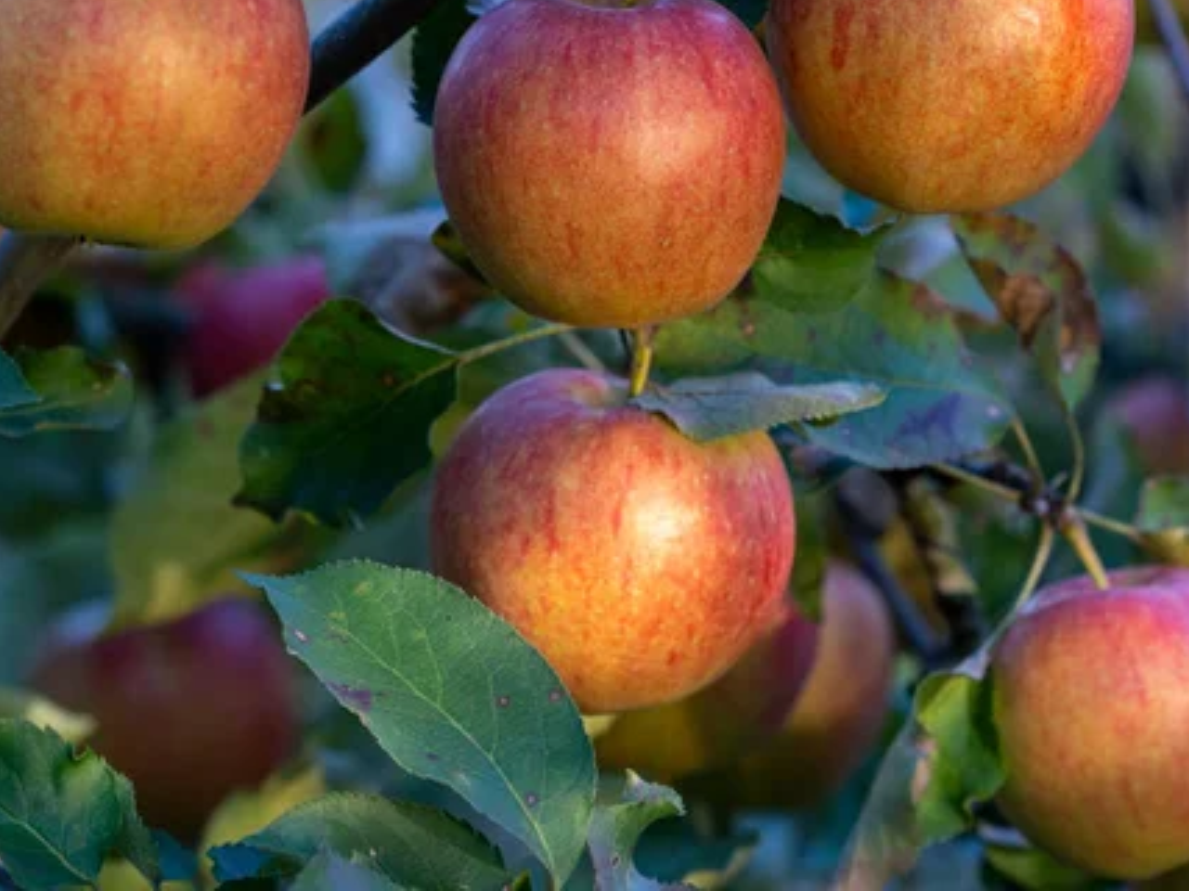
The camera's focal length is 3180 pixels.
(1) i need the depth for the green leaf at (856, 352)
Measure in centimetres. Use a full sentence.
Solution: Measured from the camera, the green leaf at (856, 352) is 75.8 centimetres away.
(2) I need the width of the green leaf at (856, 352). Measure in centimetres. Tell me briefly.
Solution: The green leaf at (856, 352) is roughly 4.4 centimetres across.
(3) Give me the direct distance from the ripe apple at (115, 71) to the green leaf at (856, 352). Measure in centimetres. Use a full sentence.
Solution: A string stretched from the ripe apple at (115, 71) to the green leaf at (856, 352) would measure 22.8 centimetres.
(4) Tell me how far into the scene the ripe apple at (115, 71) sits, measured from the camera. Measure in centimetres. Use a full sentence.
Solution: The depth at the ripe apple at (115, 71) is 59.3 centimetres.
